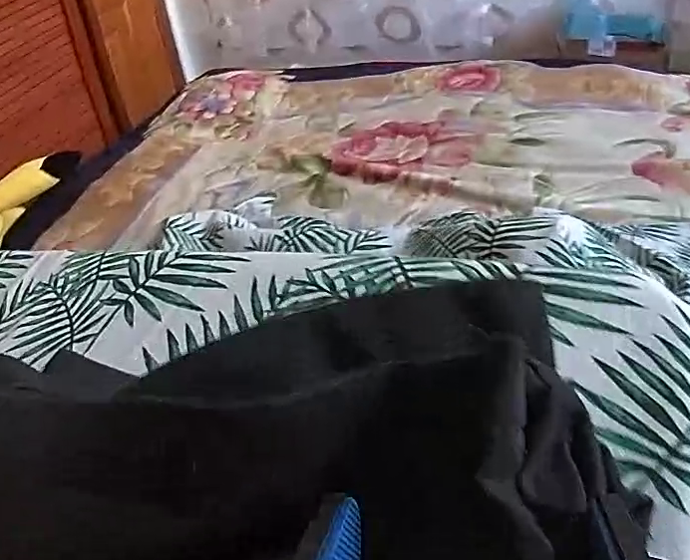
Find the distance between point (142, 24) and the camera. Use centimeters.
Around 204.0cm.

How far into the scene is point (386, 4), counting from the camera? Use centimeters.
I'd say 189.3cm.

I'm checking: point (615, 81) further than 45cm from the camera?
Yes.

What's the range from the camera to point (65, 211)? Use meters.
1.003m from the camera.

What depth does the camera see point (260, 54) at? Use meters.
It's roughly 2.168m from the lens.

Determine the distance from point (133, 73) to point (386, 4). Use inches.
About 35.5in, straight-line.

